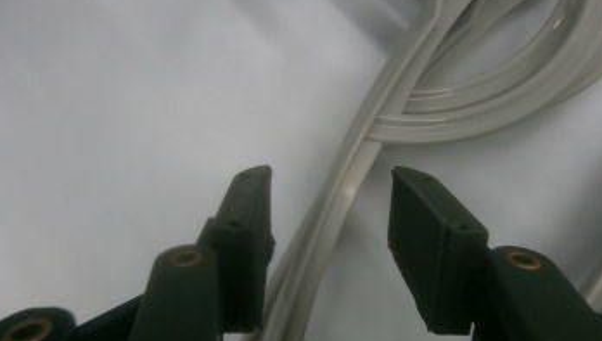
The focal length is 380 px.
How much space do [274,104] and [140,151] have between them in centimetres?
5.7

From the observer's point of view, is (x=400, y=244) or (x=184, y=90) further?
(x=184, y=90)

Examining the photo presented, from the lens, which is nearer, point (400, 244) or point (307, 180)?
point (400, 244)

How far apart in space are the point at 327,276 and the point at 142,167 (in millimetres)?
84

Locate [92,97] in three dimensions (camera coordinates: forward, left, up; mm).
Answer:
(157, 88, 31)

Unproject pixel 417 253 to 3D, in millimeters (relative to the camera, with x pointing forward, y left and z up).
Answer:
(84, -26, -19)

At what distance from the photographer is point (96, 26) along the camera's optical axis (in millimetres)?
165

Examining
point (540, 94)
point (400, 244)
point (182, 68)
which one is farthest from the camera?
point (182, 68)

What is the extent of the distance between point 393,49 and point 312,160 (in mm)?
57

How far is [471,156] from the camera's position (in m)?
0.141

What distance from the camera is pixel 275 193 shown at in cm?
14.4

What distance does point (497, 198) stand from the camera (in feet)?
0.451

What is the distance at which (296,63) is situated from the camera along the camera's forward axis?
0.508ft

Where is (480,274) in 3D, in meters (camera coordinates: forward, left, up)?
(0.071, -0.034, -0.020)

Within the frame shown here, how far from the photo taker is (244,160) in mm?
147

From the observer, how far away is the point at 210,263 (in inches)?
2.62

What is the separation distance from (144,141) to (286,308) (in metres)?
0.086

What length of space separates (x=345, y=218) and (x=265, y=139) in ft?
0.143

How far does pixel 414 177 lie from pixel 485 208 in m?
0.060

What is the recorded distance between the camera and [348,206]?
136mm

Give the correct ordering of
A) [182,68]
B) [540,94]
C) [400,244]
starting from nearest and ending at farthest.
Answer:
[400,244] < [540,94] < [182,68]

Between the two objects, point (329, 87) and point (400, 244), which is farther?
point (329, 87)

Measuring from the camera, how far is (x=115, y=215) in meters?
0.146
